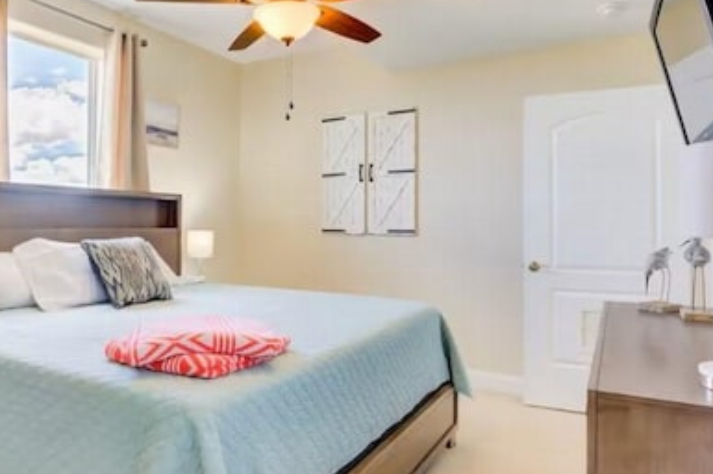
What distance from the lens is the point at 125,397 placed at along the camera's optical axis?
1377 mm

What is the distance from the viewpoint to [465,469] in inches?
108

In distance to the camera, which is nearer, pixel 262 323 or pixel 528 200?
pixel 262 323

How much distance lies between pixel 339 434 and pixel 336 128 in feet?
10.3

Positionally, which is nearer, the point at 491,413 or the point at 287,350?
the point at 287,350

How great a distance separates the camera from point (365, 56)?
416 cm

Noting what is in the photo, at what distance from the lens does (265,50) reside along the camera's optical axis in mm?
4490

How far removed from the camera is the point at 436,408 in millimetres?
2662

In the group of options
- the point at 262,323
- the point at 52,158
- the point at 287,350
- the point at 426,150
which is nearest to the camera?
the point at 287,350

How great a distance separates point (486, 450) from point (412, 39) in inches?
100

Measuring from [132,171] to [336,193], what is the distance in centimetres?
166

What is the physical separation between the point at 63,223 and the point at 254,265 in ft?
6.56

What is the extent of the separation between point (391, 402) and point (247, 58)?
142 inches

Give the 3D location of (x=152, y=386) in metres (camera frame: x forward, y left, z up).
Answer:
(1.42, 0.55, -0.40)

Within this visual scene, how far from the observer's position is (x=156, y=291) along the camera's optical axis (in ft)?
9.66

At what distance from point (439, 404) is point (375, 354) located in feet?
2.60

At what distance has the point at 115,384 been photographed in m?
1.43

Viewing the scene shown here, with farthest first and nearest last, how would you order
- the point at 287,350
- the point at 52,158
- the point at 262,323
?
the point at 52,158, the point at 262,323, the point at 287,350

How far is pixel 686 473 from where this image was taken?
114cm

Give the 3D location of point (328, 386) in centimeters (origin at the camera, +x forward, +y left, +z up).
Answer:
(176, 10, -48)

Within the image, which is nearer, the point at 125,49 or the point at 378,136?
the point at 125,49

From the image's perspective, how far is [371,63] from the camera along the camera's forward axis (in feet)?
14.2

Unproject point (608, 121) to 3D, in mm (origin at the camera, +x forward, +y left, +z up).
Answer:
(3562, -1591, 747)
